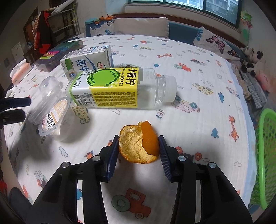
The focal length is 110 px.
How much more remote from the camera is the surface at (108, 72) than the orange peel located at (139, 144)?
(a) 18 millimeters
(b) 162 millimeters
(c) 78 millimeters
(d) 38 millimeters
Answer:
d
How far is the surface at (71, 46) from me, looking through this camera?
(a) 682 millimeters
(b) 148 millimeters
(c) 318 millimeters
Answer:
c
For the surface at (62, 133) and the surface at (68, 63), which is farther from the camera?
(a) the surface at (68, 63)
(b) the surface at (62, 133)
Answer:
a
